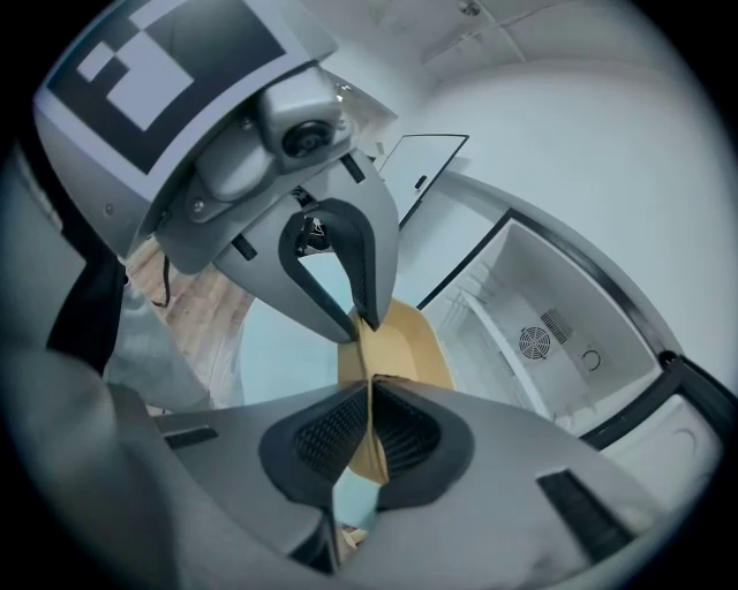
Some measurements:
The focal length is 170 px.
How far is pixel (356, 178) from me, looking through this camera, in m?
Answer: Depth: 0.102 metres.
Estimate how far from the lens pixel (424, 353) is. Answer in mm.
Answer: 202 millimetres or so.
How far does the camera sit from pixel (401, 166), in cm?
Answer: Roughly 147.2 centimetres.
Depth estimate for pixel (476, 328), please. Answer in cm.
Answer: Around 49.4 centimetres.
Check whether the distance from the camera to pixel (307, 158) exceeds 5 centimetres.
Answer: yes
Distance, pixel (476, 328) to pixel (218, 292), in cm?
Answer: 154.6 centimetres
